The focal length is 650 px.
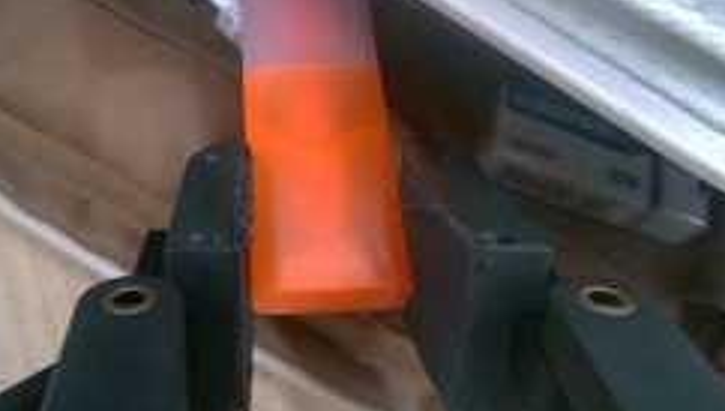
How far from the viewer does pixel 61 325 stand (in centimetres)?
12.8

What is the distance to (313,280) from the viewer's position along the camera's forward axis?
0.266ft

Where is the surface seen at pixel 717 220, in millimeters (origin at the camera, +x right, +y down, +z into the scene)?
(72, 3, 146)

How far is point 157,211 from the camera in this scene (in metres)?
0.14

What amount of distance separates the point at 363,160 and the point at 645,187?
2.99 inches

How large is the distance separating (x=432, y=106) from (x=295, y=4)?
5.8cm

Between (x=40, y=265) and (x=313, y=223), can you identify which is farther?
(x=40, y=265)

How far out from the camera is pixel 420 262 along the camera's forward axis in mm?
84

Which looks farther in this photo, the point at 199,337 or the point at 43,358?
the point at 43,358

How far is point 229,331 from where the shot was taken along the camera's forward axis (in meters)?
0.07

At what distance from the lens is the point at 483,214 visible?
7.8cm

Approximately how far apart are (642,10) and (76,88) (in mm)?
119

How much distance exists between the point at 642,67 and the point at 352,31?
0.141 ft

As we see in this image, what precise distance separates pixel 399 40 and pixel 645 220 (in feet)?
0.21

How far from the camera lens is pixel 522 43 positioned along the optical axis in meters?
0.08

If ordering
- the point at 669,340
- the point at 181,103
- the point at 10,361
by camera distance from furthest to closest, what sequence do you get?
the point at 181,103 > the point at 10,361 > the point at 669,340

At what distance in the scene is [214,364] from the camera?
7.2 centimetres

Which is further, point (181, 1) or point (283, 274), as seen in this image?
point (181, 1)

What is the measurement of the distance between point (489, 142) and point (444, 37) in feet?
0.11

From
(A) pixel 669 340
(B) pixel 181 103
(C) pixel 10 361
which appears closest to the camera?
(A) pixel 669 340

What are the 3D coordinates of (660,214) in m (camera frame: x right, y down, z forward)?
(0.059, 0.001, 0.141)

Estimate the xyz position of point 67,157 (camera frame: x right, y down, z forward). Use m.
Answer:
(-0.066, -0.010, 0.137)

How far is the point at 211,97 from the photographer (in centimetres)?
14.7
